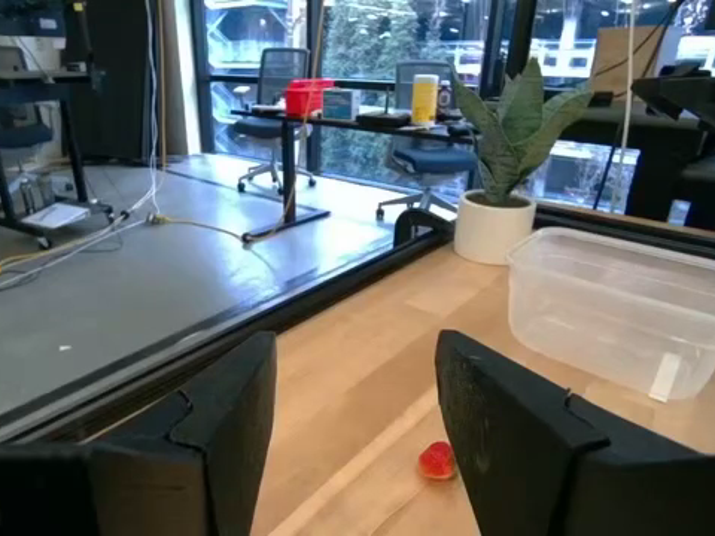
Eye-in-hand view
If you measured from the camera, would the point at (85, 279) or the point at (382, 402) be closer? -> the point at (382, 402)
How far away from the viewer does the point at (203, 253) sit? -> 2.78 m
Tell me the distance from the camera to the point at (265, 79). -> 3.46 m
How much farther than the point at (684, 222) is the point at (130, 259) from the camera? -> 1.72 m
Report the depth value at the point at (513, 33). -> 1.04 m
